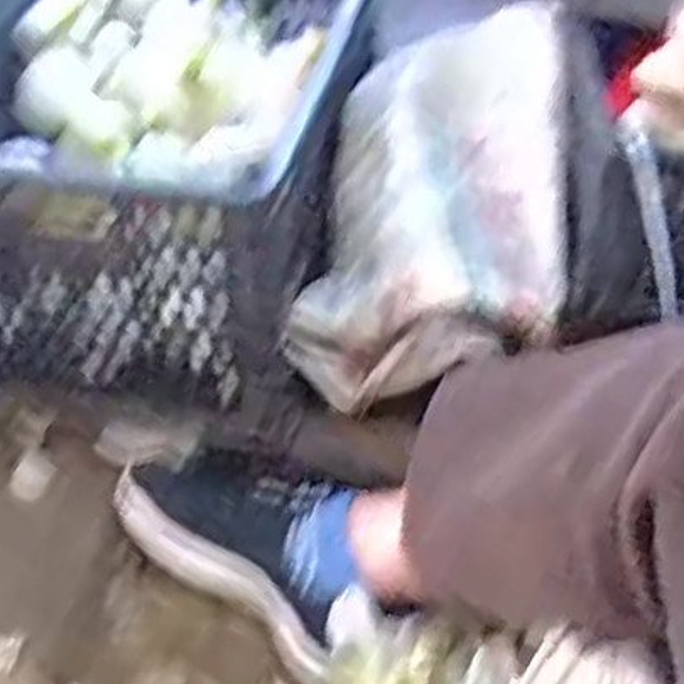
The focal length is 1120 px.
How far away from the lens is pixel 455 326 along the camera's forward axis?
0.79 m

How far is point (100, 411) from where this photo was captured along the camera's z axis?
867 mm

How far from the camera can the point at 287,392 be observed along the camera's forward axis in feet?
2.68

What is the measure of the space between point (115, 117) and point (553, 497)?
0.52m

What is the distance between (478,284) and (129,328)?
9.83 inches

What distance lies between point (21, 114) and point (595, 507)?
0.59 m

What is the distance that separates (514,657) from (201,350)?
30.4 cm

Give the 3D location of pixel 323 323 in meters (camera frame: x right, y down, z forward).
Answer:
(-0.013, -0.014, 0.830)

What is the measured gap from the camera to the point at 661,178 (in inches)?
27.89

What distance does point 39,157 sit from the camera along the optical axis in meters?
0.91

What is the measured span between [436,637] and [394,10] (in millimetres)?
583

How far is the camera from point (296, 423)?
0.82 metres

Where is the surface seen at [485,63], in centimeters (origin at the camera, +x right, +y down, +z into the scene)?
(13.1, -25.2, 100.4)

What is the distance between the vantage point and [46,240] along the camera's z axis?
766 mm

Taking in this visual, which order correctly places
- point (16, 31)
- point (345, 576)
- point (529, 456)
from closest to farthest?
point (529, 456), point (345, 576), point (16, 31)

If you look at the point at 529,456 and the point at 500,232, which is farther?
the point at 500,232

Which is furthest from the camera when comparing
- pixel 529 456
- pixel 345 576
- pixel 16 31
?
pixel 16 31

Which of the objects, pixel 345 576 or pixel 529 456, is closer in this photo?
pixel 529 456

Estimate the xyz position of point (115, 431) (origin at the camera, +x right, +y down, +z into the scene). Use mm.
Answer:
(-169, 68, 860)

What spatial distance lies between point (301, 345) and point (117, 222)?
160 mm

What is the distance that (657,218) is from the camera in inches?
27.41

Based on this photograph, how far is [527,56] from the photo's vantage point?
0.99 meters

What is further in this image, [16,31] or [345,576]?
[16,31]
